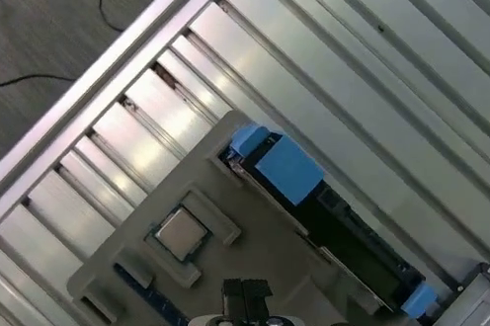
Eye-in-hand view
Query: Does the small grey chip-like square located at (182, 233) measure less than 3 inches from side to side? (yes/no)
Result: yes
